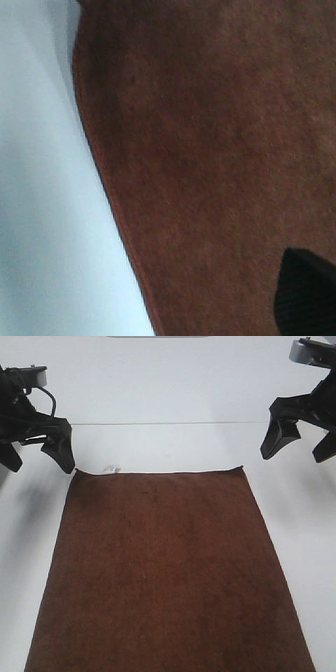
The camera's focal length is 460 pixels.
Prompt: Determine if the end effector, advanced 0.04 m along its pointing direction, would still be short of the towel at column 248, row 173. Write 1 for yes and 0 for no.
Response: 1

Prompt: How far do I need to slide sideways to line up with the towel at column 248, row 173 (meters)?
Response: The side offset from the fingertips to the towel at column 248, row 173 works out to 0.068 m to the right.

